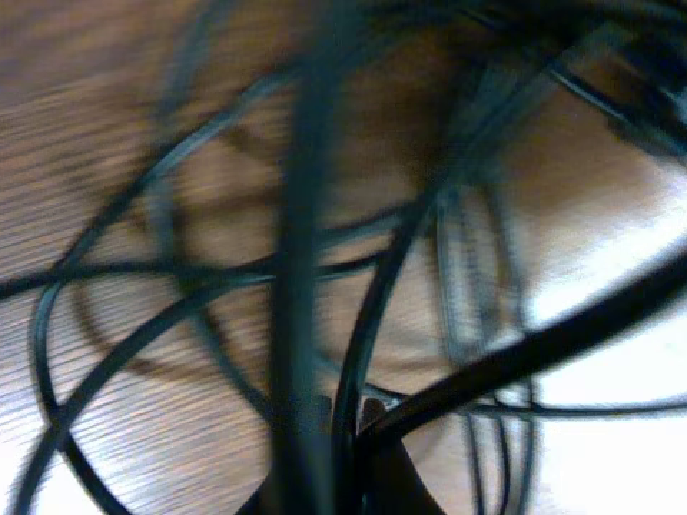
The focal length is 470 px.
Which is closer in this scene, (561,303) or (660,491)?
(561,303)

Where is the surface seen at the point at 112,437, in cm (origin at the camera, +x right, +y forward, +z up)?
(-6.0, 12.1, -4.7)

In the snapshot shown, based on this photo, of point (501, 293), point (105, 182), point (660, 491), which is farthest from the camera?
point (660, 491)

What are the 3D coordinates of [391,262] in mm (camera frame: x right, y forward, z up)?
(13, 122, -1)

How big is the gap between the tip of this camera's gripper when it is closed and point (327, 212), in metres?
0.05

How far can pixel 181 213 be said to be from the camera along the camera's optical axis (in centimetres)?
11.0

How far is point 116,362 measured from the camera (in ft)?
0.38

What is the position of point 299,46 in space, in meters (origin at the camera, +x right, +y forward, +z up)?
(-0.010, 0.105, 0.048)

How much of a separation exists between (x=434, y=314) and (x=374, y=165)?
0.04 m

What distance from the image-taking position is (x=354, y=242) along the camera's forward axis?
11.9 cm

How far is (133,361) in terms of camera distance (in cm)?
11.7

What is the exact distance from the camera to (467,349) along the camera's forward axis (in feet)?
0.44

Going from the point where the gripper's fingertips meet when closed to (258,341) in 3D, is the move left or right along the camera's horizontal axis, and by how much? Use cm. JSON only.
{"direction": "left", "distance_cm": 2.4}

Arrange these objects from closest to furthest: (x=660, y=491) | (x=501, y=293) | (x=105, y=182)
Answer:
(x=105, y=182) → (x=501, y=293) → (x=660, y=491)

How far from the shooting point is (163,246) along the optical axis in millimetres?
111

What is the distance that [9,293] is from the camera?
0.11 metres

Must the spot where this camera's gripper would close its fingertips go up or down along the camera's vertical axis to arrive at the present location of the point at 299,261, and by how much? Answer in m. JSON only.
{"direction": "up", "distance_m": 0.033}

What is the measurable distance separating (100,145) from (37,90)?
16mm

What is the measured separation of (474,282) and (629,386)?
0.07m

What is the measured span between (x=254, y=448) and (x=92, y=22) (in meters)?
0.11

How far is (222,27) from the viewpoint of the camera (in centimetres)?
10.2

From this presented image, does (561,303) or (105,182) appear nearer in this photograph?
(105,182)

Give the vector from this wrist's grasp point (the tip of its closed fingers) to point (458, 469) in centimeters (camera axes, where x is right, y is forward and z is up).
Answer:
(3.4, 4.8, -3.3)

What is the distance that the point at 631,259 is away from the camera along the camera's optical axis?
0.14 meters

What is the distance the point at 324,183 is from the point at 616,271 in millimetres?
91

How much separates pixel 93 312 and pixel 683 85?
16.5 centimetres
